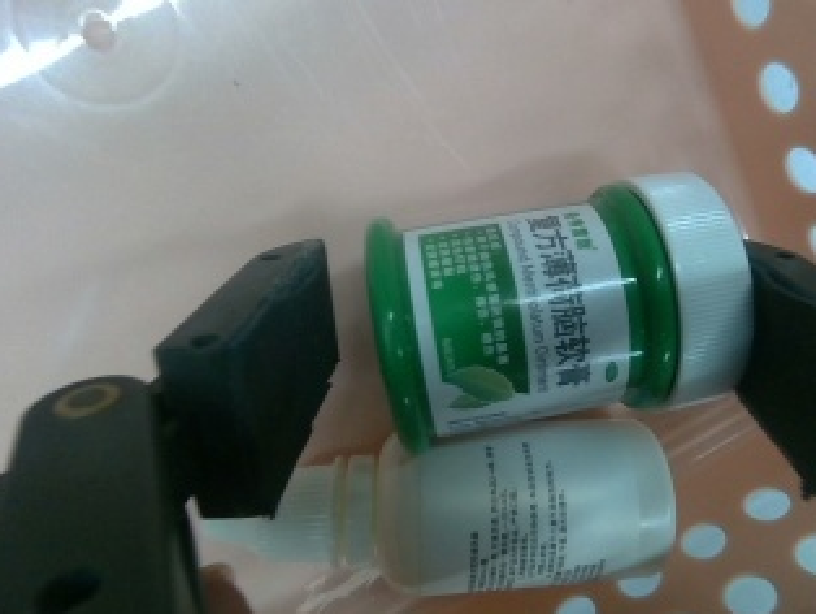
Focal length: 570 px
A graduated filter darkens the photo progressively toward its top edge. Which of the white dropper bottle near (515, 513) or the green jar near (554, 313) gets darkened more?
the green jar

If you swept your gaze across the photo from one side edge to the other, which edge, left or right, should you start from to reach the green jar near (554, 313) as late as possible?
left

